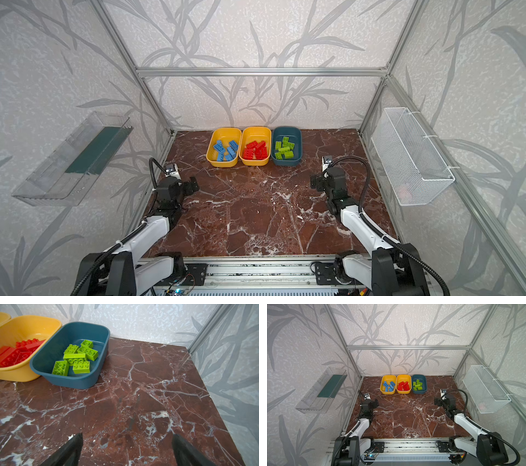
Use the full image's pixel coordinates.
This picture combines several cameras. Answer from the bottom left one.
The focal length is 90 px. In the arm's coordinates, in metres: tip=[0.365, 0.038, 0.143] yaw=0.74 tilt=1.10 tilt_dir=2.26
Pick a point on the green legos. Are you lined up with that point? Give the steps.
Green legos: pixel (76, 358)
Spot straight below the gripper: (119, 448)
Gap right in the picture ≈ -0.148 m
Gap up in the picture ≈ 0.228 m
Picture right, in the arm's axes = (cos(yaw), sin(yaw)) = (cos(0.74), sin(0.74)) = (0.738, 0.674)
Picture up, in the arm's axes = (-sin(yaw), cos(yaw)) = (-0.674, 0.738)
Move = gap right * picture right + gap up * picture up = -0.148 * (0.738, 0.674) + 0.228 * (-0.674, 0.738) = (-0.263, 0.069) m
Target = tip + move = (0.365, 0.038) + (-0.263, 0.069) = (0.102, 0.107) m
Distance to move = sqrt((-0.263)^2 + 0.069^2) = 0.272 m
Lined up (within 0.02 m)? 0.272 >= 0.02, so no
